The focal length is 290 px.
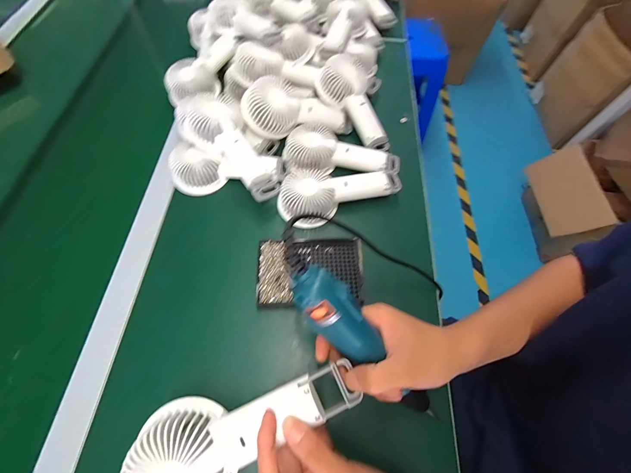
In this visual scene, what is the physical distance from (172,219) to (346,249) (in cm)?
32.4

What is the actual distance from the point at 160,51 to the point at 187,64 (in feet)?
2.477

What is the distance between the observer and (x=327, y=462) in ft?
0.715

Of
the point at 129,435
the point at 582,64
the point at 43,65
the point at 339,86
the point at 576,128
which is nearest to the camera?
the point at 129,435

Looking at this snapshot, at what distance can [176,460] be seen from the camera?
22.1cm

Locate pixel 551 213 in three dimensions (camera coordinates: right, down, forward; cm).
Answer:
(84.2, -8.4, 102.7)

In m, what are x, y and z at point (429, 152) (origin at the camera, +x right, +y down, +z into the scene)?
(0.663, -0.486, 1.671)

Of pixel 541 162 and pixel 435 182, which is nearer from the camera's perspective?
pixel 541 162

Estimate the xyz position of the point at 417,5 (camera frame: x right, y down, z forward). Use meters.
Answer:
(0.483, -1.091, 1.359)

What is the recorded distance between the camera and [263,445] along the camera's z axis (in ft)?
0.722

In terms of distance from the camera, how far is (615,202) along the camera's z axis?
1.062m

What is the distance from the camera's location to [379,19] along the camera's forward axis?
638mm

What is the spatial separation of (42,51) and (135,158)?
0.326 meters

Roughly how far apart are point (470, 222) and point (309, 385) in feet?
4.201

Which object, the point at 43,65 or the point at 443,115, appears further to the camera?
the point at 443,115

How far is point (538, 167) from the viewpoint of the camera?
3.493 feet

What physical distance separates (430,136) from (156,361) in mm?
1686

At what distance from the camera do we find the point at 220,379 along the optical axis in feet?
1.396

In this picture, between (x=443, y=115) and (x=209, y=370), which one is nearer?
(x=209, y=370)

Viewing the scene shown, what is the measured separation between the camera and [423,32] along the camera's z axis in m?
0.953

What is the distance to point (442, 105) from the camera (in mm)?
1578

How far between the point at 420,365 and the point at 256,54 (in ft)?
1.669

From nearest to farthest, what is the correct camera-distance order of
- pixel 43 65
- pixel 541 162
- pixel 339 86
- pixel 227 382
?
pixel 227 382, pixel 339 86, pixel 43 65, pixel 541 162
